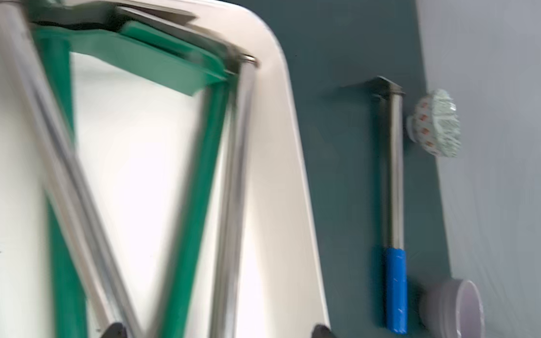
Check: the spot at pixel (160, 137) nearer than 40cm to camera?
yes
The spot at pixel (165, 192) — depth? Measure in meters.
0.277m
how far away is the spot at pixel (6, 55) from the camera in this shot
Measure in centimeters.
16.4cm
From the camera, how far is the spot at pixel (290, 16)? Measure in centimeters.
43.7cm
